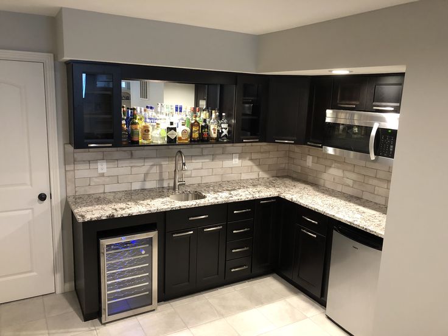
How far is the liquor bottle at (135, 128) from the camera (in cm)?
327.1
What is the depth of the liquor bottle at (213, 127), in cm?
373.2
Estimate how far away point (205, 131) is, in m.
3.709
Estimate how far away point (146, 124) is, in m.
3.342
